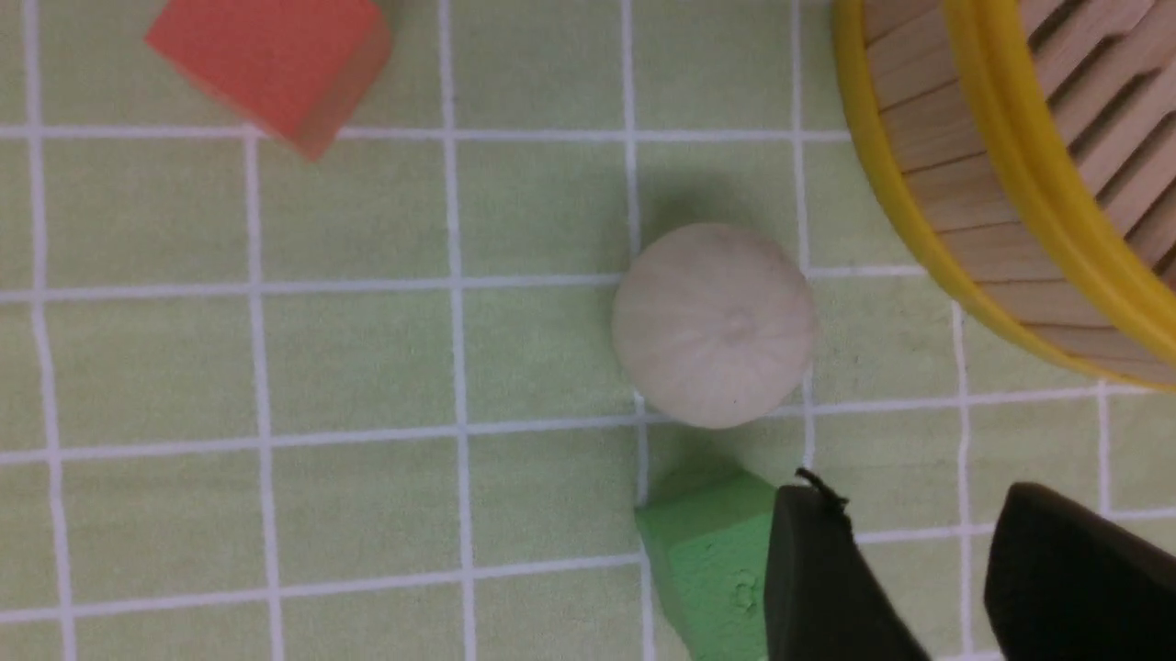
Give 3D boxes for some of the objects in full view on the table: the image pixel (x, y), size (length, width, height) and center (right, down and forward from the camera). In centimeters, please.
1. white round object: [714, 325], [4.8, 4.5, 3.6], [2.9, -0.2, 20.8] cm

